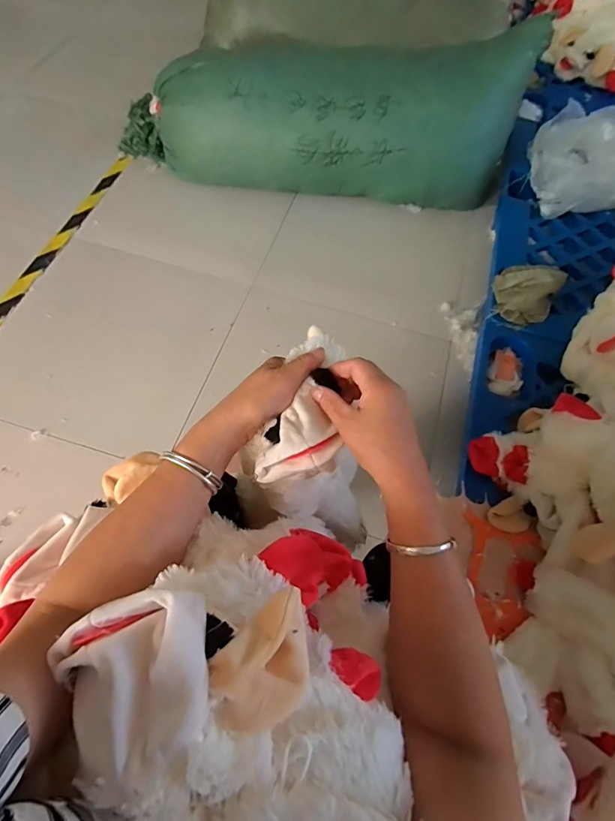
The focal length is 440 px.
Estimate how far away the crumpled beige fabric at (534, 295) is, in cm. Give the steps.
Edge pixels: (492, 283), (565, 283)
Physical size: about 18.4 cm
Apparent size = 565 - 492 = 73 px
Depth = focal length * physical size / apparent size = 440 * 18.4 / 73 = 110.9 cm
